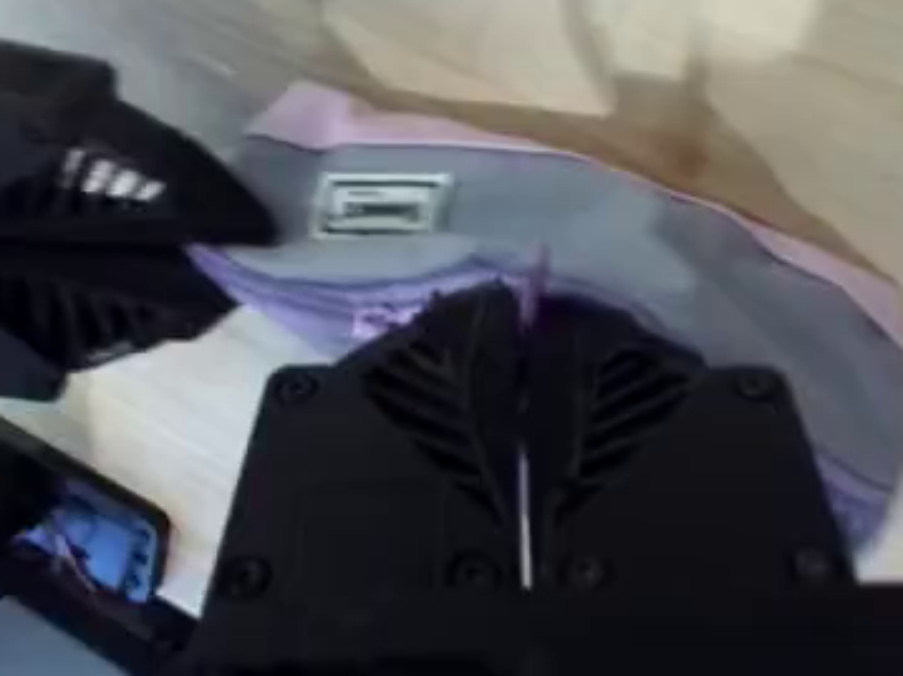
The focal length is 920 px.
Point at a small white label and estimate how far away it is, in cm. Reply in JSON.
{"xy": [372, 203], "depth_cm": 26.2}
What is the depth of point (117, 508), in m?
0.452
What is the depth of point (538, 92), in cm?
28.4
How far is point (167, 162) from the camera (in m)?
0.236
